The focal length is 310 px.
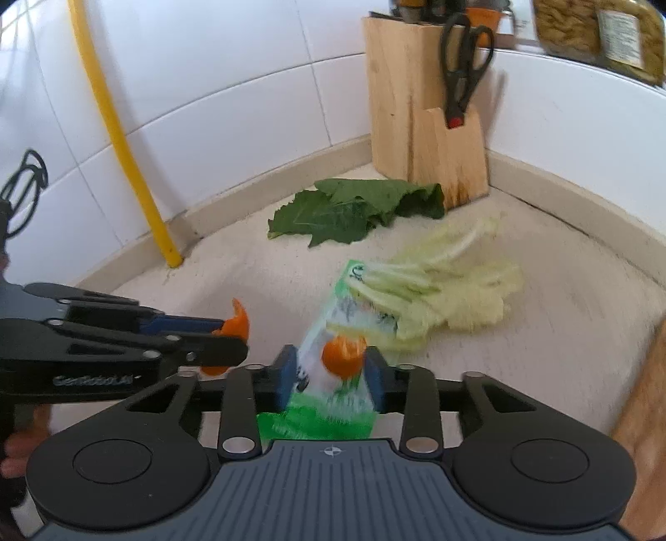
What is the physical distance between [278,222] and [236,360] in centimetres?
23.6

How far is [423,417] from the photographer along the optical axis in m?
0.065

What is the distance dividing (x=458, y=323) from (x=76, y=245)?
1.441 feet

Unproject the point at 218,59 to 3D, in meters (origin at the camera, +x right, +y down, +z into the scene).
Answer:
(-0.136, -0.260, 0.279)

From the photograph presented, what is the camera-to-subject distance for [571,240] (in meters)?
0.237

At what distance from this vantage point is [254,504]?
1.56 inches

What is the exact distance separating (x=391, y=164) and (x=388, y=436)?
1.013 ft

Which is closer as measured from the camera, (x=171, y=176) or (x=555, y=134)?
(x=555, y=134)

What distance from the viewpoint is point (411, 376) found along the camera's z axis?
92 mm

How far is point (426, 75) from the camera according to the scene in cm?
22.3

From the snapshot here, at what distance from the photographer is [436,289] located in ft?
0.723

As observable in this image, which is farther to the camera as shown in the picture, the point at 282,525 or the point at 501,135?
the point at 501,135

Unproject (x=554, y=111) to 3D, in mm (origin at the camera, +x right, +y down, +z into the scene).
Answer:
(217, -168, 216)

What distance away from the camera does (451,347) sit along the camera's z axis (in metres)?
0.195

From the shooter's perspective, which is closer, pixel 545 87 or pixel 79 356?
pixel 79 356

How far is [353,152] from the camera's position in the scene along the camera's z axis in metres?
0.422

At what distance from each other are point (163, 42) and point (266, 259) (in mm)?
287
